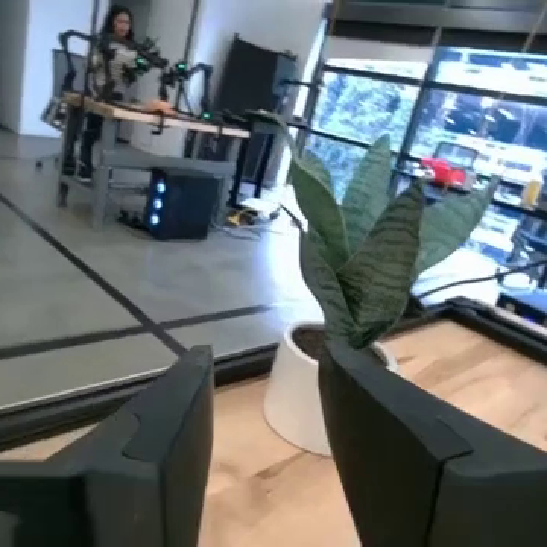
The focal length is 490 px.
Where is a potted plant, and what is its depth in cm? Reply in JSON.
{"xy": [377, 237], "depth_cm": 30.7}
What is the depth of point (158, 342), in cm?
226.5
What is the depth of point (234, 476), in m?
0.349
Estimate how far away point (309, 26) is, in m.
4.887
